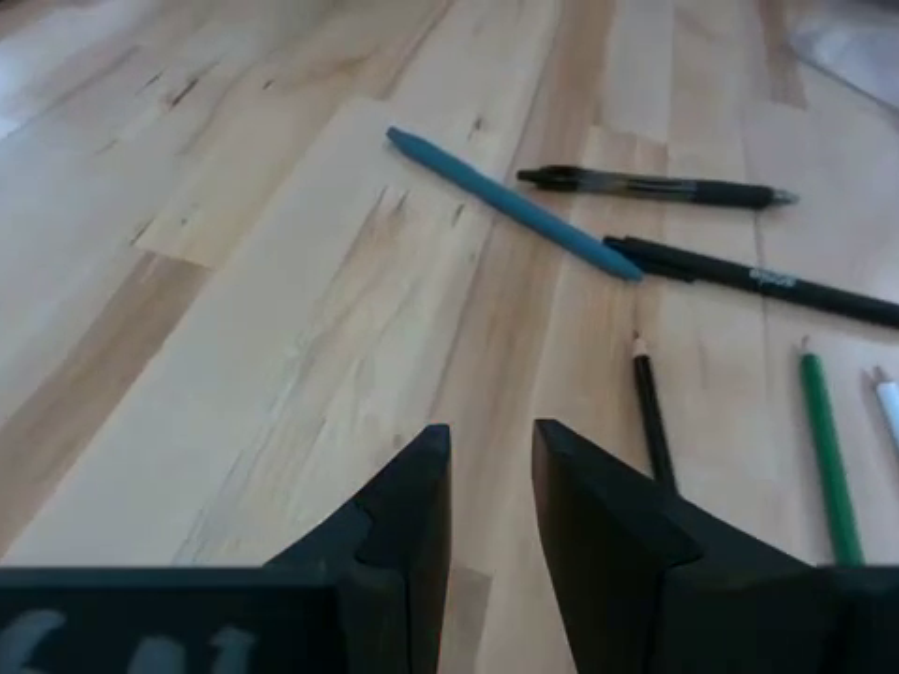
On the wrist cam picture, the green pencil at (841, 517) is away from where the fingers aim, vertically, by 0.06 meters down.
The sideways correction needed to align the end effector with the black pen at (675, 263) is 0.09 meters right.
From the viewpoint of this photo, the green pencil at (841, 517) is 0.20 meters away.
Moving straight along its axis, the tool tip reaches the level of the black pen at (675, 263) after 0.16 meters.
The axial distance from the jaws to the dark pencil at (645, 380) is 0.11 meters.
The horizontal offset in the image from the tool tip to the green pencil at (841, 517) is 0.12 meters right.
